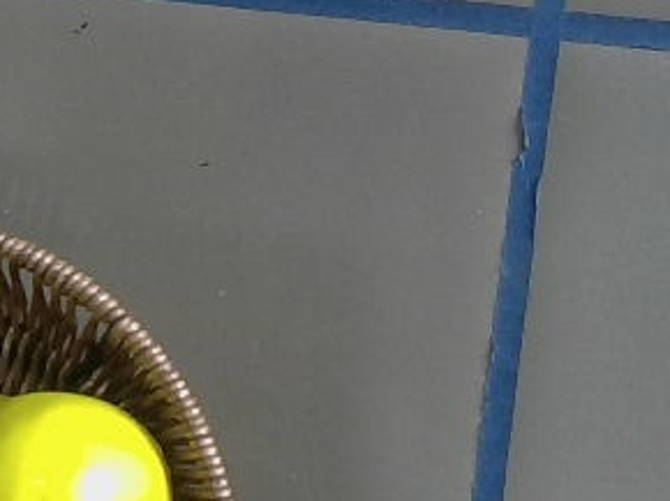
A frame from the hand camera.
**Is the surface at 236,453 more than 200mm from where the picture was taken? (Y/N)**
Y

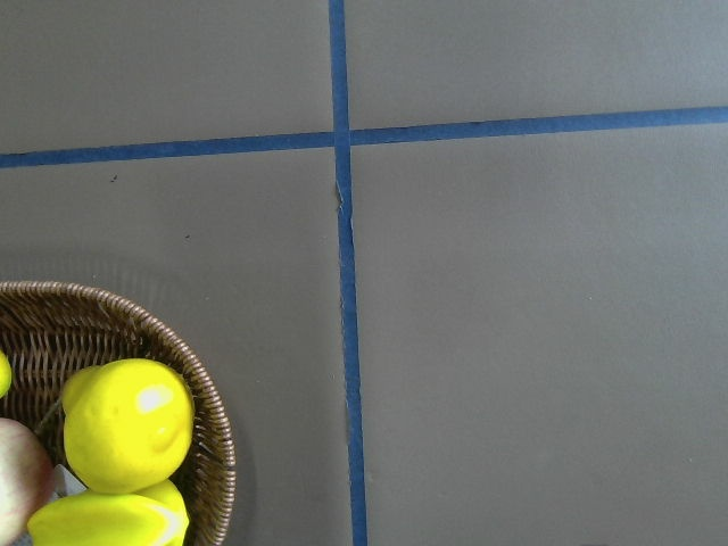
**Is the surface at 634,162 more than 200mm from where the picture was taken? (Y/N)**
Y

